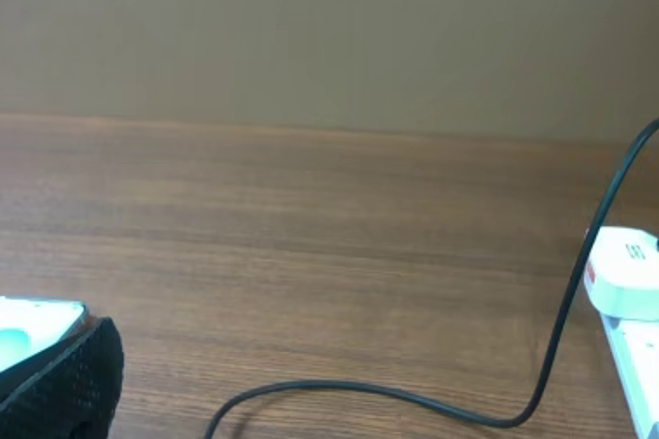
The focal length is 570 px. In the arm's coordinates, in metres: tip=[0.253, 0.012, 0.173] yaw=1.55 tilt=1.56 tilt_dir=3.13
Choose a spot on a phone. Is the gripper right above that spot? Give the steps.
Phone: at (20, 324)
Going straight down, the gripper lands: below the picture
Error right in the picture ~ -0.228 m
Error up in the picture ~ 0.191 m
Picture right, in the arm's axes = (cos(yaw), sin(yaw)) = (cos(1.55), sin(1.55)) = (0.021, 1.000)
Picture up, in the arm's axes = (-sin(yaw), cos(yaw)) = (-1.000, 0.021)
Move = error right * picture right + error up * picture up = -0.228 * (0.021, 1.000) + 0.191 * (-1.000, 0.021) = (-0.196, -0.224) m
Target = tip + move = (0.253, 0.012) + (-0.196, -0.224) = (0.057, -0.212) m
Length of the move = sqrt((-0.196)**2 + (-0.224)**2) = 0.298 m
Lined up (within 0.02 m)? 0.298 >= 0.02, so no
